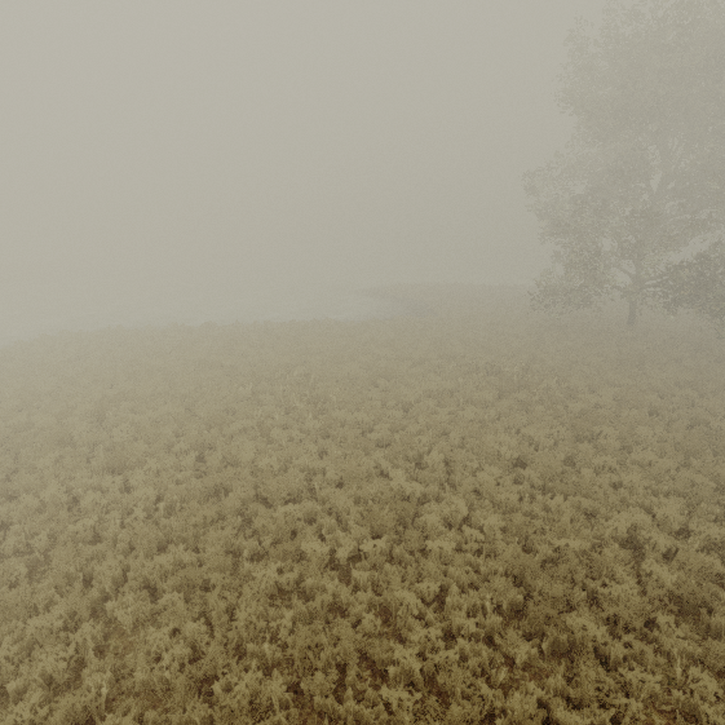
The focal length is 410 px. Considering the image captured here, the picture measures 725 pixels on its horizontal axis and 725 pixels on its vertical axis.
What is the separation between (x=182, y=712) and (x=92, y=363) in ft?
53.6

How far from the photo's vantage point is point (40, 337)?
2193 centimetres

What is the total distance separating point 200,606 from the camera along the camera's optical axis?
752cm

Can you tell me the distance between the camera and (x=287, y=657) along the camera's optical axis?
625cm

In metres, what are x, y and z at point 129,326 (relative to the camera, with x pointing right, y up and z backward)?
(-15.78, 2.50, -27.21)

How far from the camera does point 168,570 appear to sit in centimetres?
810

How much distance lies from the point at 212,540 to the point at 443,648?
484 cm

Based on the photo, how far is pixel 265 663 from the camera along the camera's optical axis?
6658 millimetres

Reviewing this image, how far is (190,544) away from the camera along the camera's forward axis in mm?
8711

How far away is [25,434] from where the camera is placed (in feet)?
39.4

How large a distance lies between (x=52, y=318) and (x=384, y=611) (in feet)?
109

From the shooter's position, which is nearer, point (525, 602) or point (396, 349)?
point (525, 602)

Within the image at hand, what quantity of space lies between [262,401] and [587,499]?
10.8 m

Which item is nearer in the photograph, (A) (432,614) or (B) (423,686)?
(B) (423,686)

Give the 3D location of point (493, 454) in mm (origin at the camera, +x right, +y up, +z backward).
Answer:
(3708, -2594, -12165)

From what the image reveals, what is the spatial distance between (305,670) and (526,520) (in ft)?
17.4

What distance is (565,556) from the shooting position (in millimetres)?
8556

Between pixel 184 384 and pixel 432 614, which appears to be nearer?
pixel 432 614

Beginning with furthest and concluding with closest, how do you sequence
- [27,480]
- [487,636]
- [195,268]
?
[195,268] → [27,480] → [487,636]

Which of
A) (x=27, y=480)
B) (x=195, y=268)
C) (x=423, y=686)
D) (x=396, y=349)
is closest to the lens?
(x=423, y=686)

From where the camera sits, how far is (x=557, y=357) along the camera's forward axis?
21.5m
